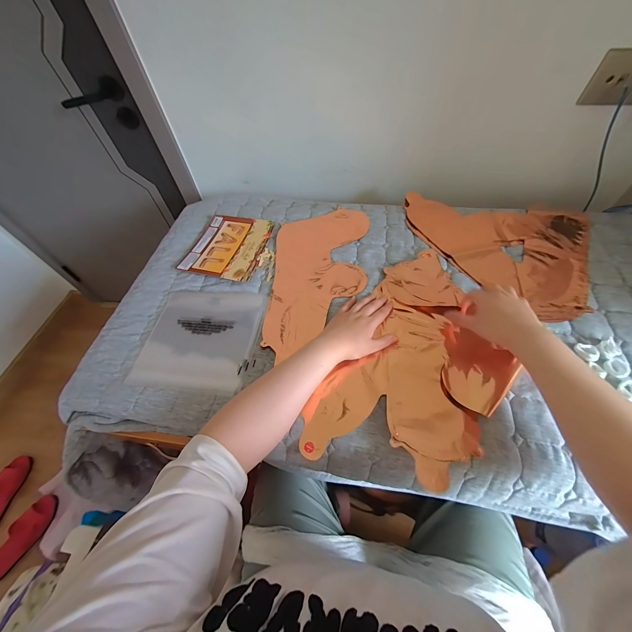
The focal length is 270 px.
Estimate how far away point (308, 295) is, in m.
0.58
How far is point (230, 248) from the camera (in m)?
0.65
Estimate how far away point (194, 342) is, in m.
0.51
